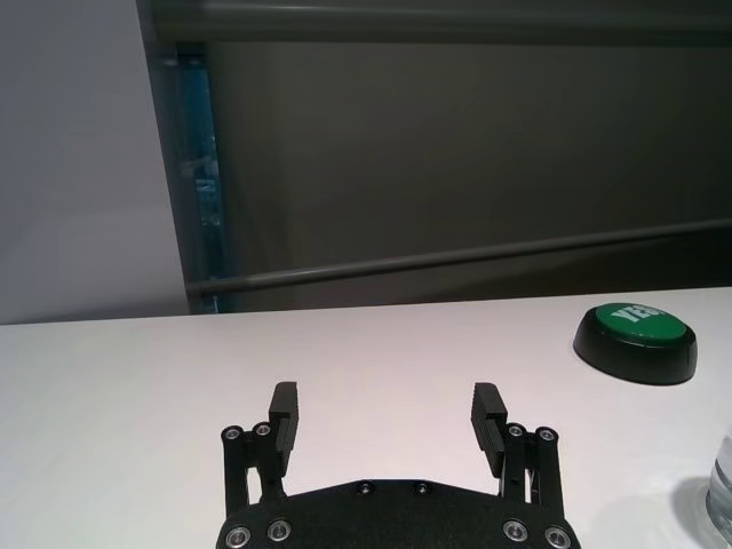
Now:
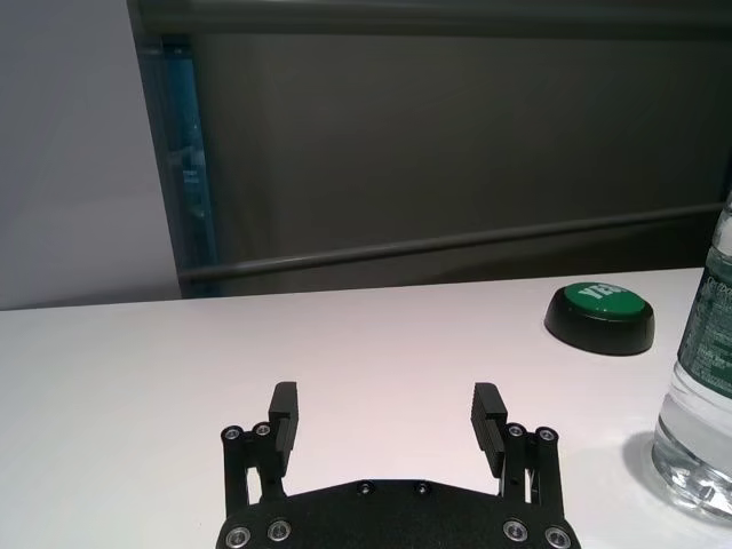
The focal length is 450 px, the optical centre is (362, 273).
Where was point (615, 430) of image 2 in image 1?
[659, 471]
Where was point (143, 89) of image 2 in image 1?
[154, 97]
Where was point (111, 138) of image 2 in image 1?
[120, 147]
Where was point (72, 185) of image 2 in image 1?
[80, 195]
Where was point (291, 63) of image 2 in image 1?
[307, 73]
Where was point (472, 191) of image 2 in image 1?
[491, 203]
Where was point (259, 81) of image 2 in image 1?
[274, 91]
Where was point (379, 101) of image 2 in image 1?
[396, 111]
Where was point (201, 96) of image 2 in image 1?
[216, 106]
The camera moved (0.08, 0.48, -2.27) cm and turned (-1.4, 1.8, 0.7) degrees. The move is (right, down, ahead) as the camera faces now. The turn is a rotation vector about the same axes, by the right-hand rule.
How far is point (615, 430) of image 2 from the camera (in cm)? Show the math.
In image 1: (659, 471)
Lens distortion: small
Corrected for the turn = (659, 471) rotated by (1.4, -1.8, -0.7) degrees = (638, 451)
Parallax in x = 638 - 615 = 23 px
Pixels from centre = 638 - 362 = 276 px
Depth = (focal length · move right - pixels from centre · move ahead) / parallax = (450 · 0.08 - 276 · (-2.27)) / 23 = (36 - (-626.52)) / 23 = 662.52 / 23 = 28.8 cm
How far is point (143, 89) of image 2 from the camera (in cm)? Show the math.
In image 1: (154, 97)
Lens distortion: small
Corrected for the turn = (154, 97) rotated by (1.4, -1.8, -0.7) degrees = (132, 84)
Parallax in x = 132 - 143 = -11 px
Pixels from centre = 132 - 362 = -230 px
Depth = (focal length · move right - pixels from centre · move ahead) / parallax = (450 · 0.08 - (-230) · (-2.27)) / (-11) = (36 - 522.1) / (-11) = -486.1 / (-11) = 44.2 cm
